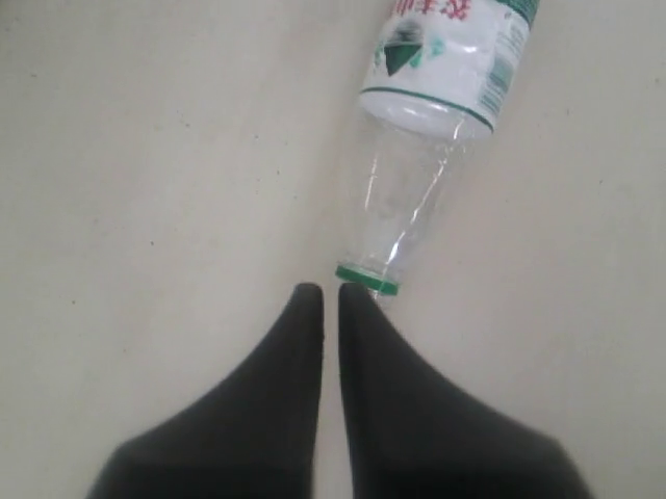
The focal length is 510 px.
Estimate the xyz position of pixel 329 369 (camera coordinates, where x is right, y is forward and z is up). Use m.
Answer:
(-0.001, 0.279, -0.078)

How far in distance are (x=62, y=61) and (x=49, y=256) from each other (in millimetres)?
117

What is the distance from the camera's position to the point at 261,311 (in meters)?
0.286

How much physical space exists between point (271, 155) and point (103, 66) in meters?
0.117

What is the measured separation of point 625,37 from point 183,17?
25.1 cm

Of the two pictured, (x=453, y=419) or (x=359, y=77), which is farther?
(x=359, y=77)

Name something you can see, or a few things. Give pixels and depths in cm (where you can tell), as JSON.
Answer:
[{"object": "pale table", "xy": [157, 155], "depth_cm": 30.1}, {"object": "plastic water bottle", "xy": [417, 198]}]

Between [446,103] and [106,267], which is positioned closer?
[446,103]

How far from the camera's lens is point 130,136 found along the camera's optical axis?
30.4cm

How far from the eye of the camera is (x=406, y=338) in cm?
27.8

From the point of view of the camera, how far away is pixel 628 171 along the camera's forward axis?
27.6 centimetres

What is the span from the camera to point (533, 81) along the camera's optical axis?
0.285m

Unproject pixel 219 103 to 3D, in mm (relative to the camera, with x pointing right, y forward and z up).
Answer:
(-66, 301, 72)

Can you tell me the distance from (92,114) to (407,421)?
30.0 cm

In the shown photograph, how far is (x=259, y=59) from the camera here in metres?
0.301

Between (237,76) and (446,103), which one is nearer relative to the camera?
(446,103)

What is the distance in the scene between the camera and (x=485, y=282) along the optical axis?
0.277m

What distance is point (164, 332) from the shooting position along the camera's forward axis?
0.953 feet
